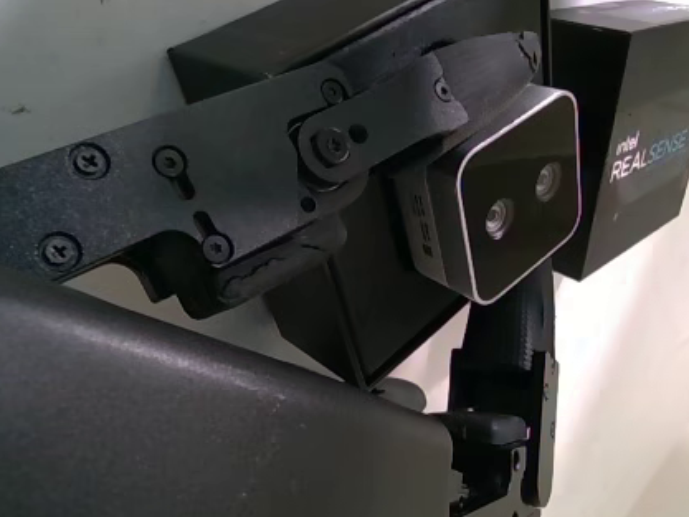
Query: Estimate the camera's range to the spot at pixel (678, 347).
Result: 550 mm.
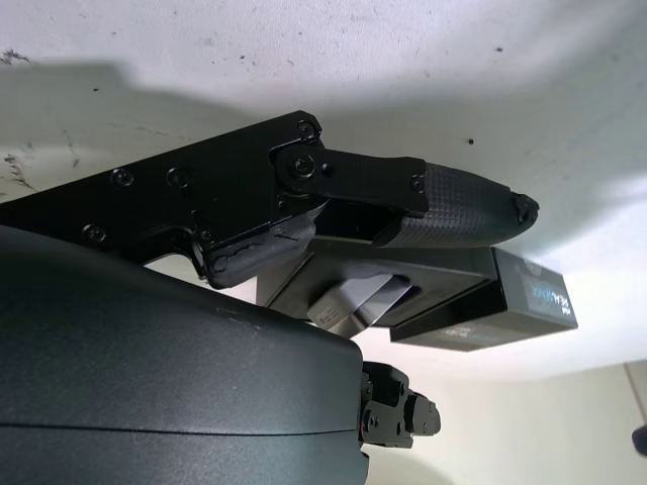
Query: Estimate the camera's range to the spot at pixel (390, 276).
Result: 164 mm.
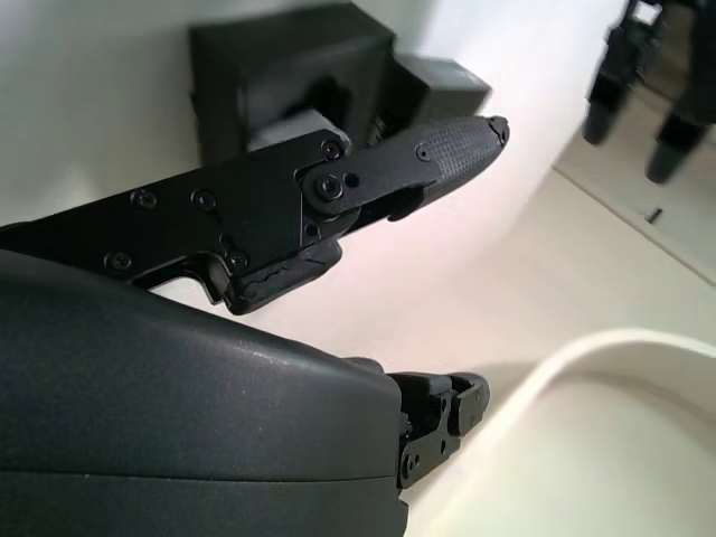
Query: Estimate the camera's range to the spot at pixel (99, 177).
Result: 198 mm.
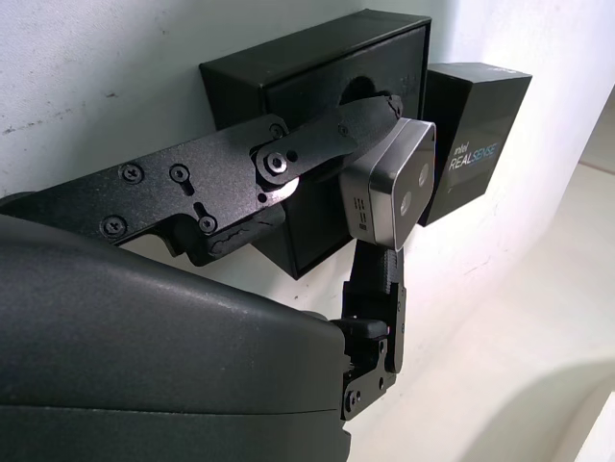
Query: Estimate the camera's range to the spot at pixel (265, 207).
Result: 95 mm.
